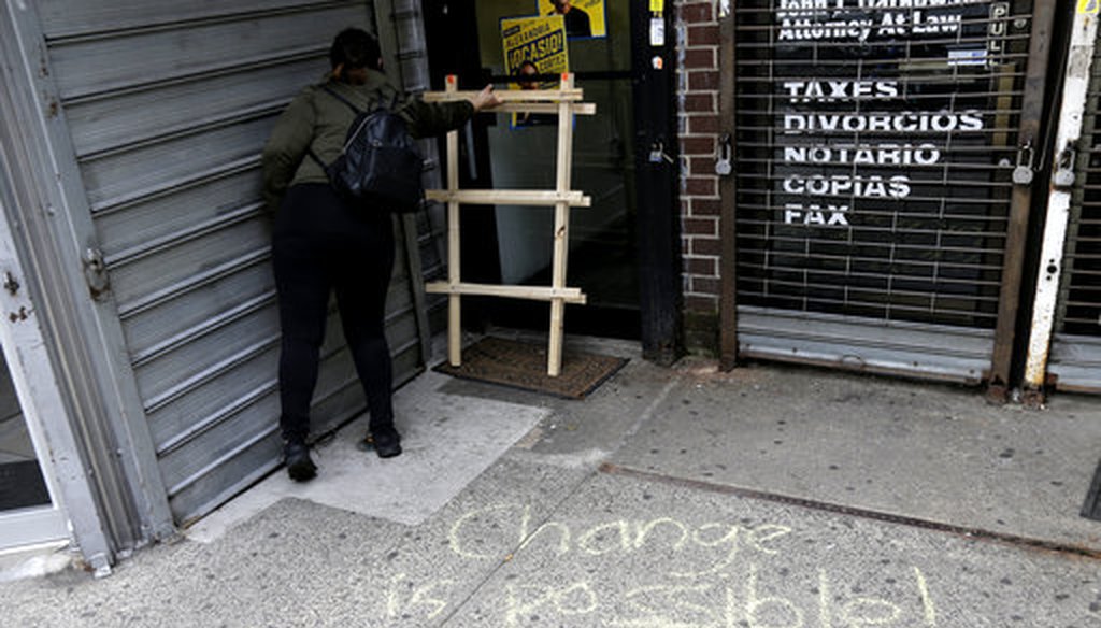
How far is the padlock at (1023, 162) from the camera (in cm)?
392.3
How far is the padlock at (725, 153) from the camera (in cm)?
453.5
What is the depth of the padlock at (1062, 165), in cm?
387.7
